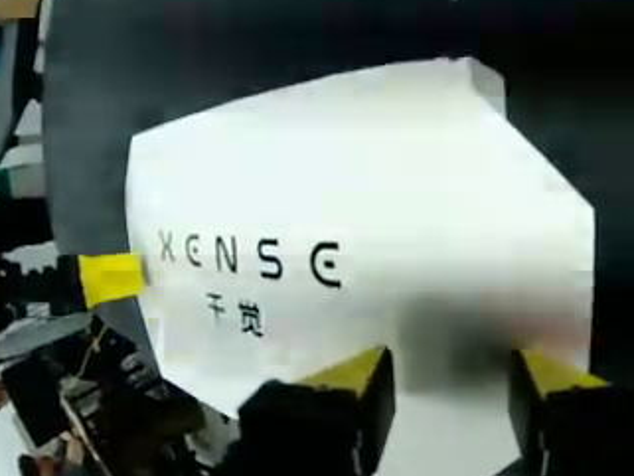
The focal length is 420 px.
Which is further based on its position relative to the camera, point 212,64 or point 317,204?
point 212,64

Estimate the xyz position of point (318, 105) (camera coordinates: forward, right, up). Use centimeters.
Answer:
(13.2, -0.1, 4.3)

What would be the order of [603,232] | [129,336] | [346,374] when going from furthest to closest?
[129,336], [603,232], [346,374]

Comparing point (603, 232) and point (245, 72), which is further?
point (245, 72)

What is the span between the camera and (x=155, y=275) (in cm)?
21.8

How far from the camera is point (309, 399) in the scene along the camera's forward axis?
0.083m

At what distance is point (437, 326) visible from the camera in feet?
0.350

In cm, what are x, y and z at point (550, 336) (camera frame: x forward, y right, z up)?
(9.9, 6.2, -2.9)

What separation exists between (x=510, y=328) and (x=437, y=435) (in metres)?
0.041

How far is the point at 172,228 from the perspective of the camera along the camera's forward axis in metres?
0.198

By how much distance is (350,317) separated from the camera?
4.90 inches

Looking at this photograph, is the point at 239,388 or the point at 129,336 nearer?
the point at 239,388

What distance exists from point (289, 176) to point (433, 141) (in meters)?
0.048

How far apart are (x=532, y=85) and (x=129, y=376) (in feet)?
8.223

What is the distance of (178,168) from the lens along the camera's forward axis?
0.187 metres

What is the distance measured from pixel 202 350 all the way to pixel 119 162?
0.224 metres

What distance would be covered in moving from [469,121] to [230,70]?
0.528 feet

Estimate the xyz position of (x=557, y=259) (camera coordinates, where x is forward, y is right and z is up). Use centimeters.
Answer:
(9.9, 6.5, -0.7)

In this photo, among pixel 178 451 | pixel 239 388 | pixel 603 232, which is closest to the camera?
pixel 603 232

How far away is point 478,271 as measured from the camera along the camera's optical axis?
4.02 inches

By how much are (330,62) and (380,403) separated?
0.467ft

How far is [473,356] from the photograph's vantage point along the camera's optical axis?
0.102 metres

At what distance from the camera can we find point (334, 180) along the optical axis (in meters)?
0.122
